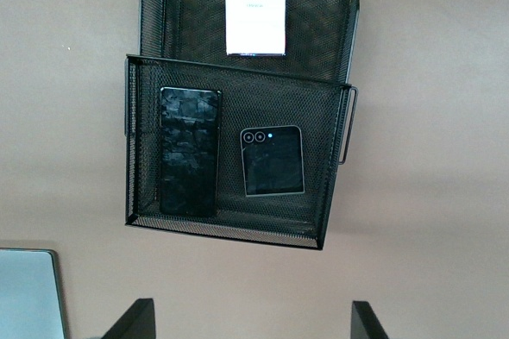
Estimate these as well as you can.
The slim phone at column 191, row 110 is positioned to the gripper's left.
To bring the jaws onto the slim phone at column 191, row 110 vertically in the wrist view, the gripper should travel twelve centimetres up.
